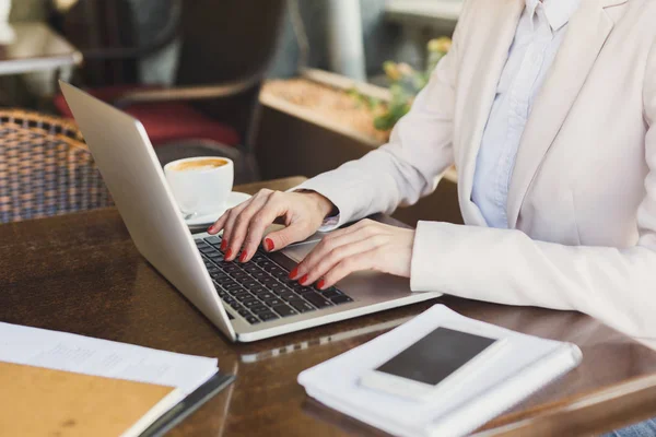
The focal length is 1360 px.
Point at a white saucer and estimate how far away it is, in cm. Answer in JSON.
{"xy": [217, 214], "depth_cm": 164.5}
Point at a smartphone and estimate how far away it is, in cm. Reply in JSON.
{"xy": [434, 364], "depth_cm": 119.6}
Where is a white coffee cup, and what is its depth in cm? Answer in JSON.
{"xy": [200, 184], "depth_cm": 162.2}
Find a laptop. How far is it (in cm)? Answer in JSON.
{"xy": [201, 258], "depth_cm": 137.1}
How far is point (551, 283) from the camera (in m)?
1.355
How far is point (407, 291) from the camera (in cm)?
138.9
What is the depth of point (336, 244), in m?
1.407
